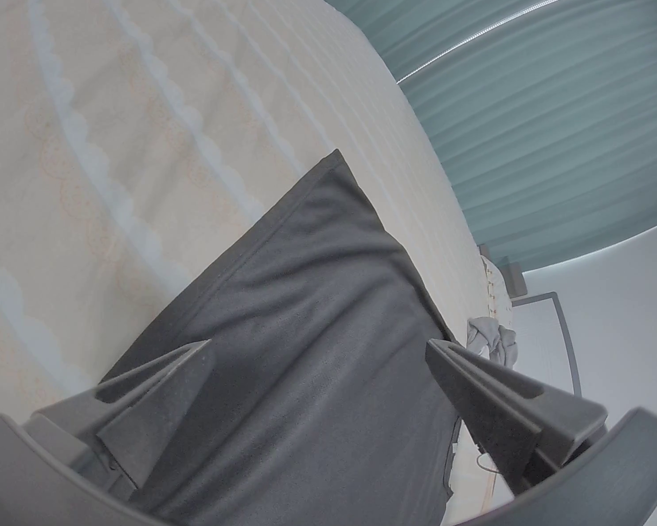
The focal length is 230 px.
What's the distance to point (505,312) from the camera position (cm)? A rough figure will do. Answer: 103 centimeters.
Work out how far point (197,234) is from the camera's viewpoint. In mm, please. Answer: 127 millimeters.
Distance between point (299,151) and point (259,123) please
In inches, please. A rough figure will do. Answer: 2 inches.
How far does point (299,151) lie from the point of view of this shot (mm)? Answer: 215 millimeters.
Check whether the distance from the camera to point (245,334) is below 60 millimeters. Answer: No.
